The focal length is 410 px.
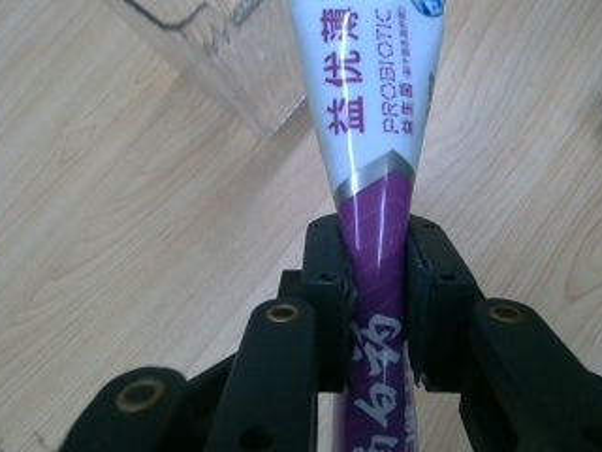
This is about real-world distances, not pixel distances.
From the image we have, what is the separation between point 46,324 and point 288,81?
20.0cm

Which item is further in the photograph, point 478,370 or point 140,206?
point 140,206

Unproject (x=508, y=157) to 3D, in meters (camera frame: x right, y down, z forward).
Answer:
(0.111, -0.037, 0.210)

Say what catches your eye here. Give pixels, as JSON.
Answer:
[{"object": "clear box", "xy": [230, 64]}]

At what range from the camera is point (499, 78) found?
0.219 m

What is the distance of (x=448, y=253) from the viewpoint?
0.084 m

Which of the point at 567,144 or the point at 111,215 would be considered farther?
the point at 111,215

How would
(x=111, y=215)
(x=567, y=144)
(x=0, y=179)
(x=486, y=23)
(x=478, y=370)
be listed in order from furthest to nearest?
(x=0, y=179)
(x=111, y=215)
(x=486, y=23)
(x=567, y=144)
(x=478, y=370)

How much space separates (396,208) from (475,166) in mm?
148

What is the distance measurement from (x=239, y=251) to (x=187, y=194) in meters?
0.049

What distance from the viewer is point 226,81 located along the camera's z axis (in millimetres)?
181

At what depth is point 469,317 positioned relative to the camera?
0.246ft

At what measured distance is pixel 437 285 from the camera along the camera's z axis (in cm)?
7.4

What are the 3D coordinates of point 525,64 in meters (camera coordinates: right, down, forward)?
(0.125, -0.089, 0.217)

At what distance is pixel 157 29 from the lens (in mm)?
152

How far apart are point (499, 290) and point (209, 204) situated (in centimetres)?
16.5

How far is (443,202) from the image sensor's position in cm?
21.2

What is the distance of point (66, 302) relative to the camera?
251mm
